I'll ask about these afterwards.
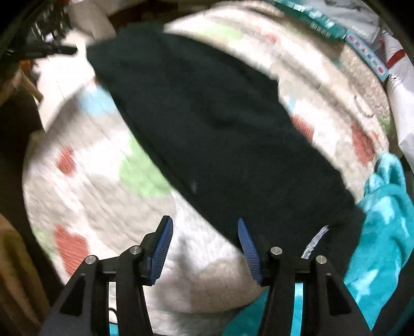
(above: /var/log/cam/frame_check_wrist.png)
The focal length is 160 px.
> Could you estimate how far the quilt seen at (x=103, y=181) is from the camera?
Its depth is about 14.8 centimeters.
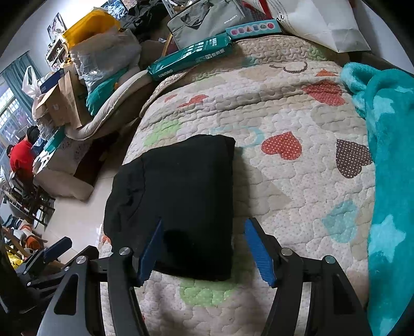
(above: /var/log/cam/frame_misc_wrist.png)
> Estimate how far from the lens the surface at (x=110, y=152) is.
I'd say 115.4 centimeters.
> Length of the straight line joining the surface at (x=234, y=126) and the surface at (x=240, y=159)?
Looks like 8.0 centimeters.
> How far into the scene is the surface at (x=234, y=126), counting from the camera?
It's about 28.1 centimeters away.
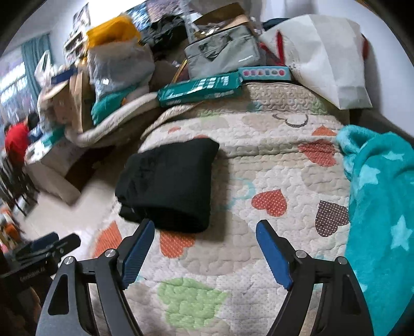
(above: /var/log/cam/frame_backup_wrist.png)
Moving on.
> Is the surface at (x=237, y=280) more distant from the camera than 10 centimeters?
Yes.
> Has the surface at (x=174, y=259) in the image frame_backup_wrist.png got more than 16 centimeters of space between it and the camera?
Yes.
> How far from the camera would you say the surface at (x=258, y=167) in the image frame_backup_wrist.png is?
32.0 centimeters from the camera.
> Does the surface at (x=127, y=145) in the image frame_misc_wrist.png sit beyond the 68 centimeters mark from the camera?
Yes.
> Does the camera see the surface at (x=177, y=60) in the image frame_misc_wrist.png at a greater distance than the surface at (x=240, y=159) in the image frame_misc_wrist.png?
Yes.
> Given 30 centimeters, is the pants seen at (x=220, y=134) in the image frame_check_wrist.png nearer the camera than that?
Yes.
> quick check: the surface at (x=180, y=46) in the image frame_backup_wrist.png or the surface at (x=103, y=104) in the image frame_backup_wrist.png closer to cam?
The surface at (x=103, y=104) in the image frame_backup_wrist.png sits closer.
